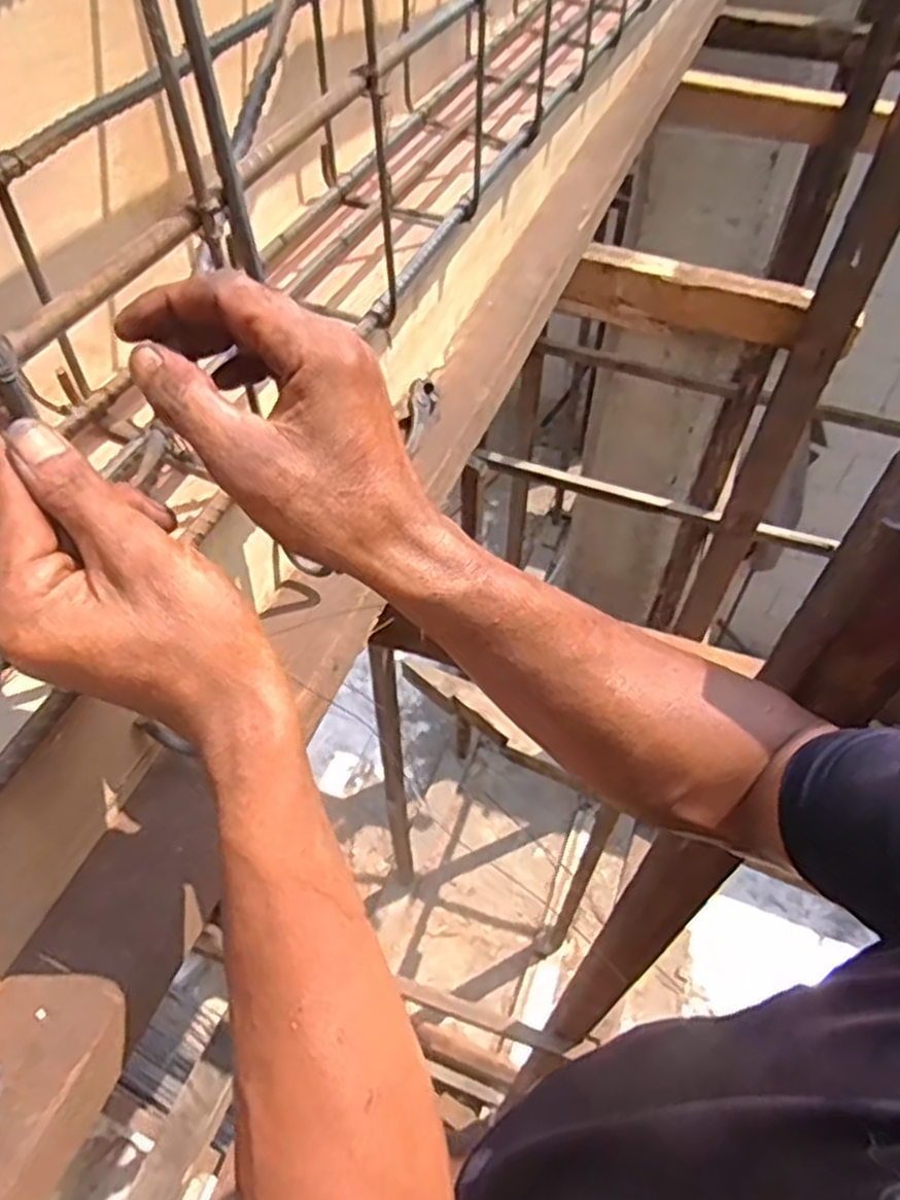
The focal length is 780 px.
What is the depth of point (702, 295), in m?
1.010
